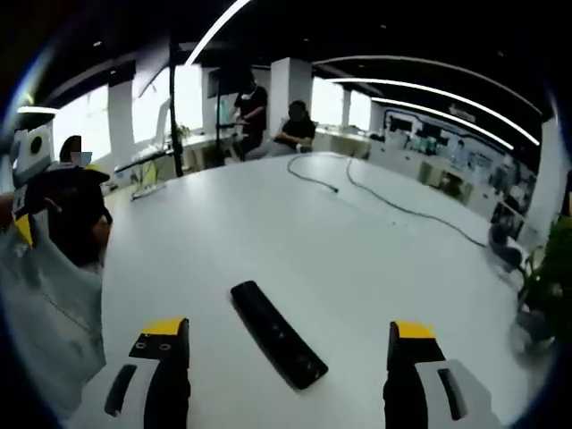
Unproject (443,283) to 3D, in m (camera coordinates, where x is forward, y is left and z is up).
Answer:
(0.240, -0.279, -0.093)

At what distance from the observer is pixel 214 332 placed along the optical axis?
185mm

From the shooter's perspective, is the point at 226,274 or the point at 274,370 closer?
the point at 274,370

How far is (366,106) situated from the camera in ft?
15.417

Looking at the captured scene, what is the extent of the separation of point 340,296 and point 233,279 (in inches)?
5.94

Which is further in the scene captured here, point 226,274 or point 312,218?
point 312,218

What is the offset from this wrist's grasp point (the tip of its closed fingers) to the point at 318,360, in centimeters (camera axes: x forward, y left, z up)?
(2.6, -2.1, -7.2)

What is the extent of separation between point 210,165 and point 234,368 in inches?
90.43

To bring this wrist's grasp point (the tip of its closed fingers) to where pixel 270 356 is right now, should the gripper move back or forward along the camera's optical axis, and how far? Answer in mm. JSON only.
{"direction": "forward", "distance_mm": 40}

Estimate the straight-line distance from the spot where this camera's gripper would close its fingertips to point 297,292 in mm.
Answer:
118

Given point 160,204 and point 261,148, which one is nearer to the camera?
point 160,204

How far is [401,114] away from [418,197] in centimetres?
609.1

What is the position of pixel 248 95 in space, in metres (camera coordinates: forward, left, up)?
(1.908, 0.467, 1.713)

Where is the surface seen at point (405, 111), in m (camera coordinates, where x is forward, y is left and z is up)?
(4.163, -3.725, 3.748)

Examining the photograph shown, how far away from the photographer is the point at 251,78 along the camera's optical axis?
1.322 metres

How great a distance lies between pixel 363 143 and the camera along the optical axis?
2668 millimetres

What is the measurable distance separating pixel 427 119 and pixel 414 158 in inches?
162.30

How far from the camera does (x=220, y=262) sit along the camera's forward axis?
28.4 centimetres

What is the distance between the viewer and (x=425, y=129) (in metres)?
3.390

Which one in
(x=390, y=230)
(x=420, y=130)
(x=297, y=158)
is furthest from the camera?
(x=420, y=130)

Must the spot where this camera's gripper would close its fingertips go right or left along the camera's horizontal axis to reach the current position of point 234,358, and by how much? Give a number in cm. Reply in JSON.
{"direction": "left", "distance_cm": 6.5}

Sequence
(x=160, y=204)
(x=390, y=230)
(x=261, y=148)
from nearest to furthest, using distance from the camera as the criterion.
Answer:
(x=390, y=230) → (x=160, y=204) → (x=261, y=148)

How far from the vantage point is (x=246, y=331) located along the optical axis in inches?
7.56

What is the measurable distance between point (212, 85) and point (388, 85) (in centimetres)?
510.4

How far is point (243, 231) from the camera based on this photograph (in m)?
0.356

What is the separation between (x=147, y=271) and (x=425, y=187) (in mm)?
1051

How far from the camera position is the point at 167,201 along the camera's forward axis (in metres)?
0.465
